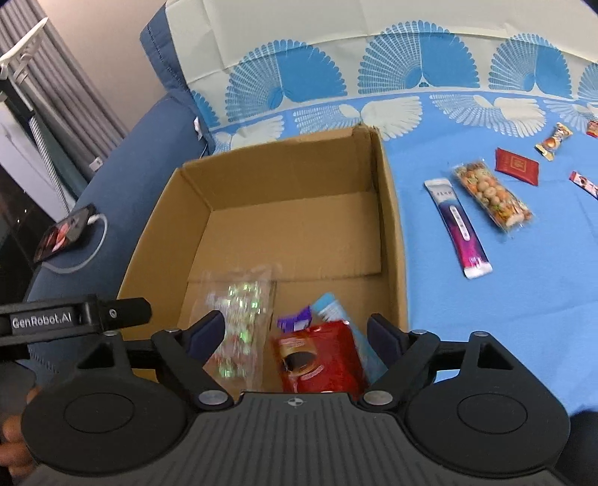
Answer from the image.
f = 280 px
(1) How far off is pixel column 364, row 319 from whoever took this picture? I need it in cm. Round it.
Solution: 28 cm
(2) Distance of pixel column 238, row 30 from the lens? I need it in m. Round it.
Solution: 0.44 m
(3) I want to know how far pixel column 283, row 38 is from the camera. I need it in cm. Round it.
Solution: 45 cm
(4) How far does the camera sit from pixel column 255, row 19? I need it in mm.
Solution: 420 mm
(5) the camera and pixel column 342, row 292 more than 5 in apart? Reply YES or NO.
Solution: YES
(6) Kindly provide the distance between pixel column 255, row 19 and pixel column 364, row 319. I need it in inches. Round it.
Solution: 23 in
